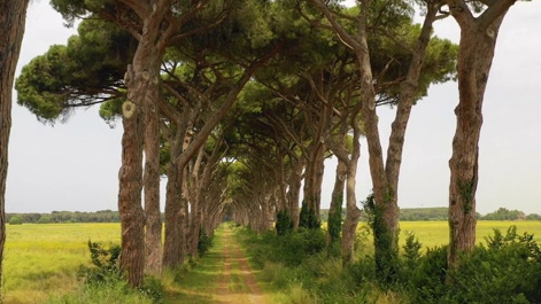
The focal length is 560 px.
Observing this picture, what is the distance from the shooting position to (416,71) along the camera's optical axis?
13.0 m

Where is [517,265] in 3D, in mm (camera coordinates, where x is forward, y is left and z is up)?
(6591, -2799, -1290)

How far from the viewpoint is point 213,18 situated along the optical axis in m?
15.2

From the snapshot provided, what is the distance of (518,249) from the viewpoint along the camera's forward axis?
712cm

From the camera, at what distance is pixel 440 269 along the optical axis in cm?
945

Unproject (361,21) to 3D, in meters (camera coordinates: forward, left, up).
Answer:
(14.02, -2.24, 3.25)

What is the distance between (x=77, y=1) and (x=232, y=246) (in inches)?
1291

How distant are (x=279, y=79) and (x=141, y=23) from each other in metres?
7.75

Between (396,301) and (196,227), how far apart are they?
1897 cm

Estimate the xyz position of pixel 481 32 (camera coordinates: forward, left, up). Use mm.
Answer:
(8715, -3206, 1819)

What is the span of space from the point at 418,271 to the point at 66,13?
37.5 ft

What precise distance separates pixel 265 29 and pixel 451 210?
850 centimetres

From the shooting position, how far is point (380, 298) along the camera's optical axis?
1046cm

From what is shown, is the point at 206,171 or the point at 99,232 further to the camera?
the point at 99,232

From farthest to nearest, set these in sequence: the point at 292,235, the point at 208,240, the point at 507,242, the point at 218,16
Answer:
the point at 208,240 → the point at 292,235 → the point at 218,16 → the point at 507,242

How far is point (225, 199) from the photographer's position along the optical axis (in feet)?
252

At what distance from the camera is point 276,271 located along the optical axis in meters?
18.7

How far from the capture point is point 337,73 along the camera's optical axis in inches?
793

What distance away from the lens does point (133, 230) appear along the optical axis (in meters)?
10.7

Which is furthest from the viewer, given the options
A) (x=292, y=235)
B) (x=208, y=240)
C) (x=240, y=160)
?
(x=240, y=160)

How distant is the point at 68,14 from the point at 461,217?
11633mm

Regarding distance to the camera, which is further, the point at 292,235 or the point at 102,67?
the point at 292,235

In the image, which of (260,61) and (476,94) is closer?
(476,94)
